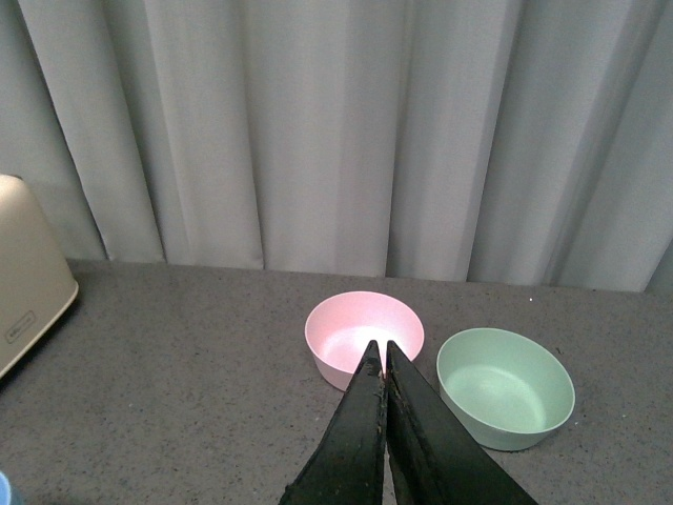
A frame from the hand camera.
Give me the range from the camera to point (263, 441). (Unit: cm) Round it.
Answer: 37 centimetres.
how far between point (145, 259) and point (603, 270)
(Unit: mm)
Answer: Close to 652 millimetres.
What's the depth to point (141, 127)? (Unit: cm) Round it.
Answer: 50 centimetres.
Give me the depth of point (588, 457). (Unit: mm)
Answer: Looks like 358 millimetres.
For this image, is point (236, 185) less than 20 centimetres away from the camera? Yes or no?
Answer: no
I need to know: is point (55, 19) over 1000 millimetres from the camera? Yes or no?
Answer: no
